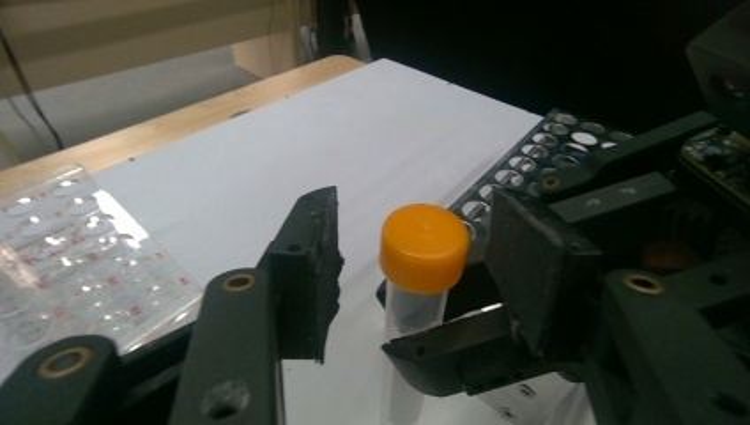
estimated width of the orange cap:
20 millimeters
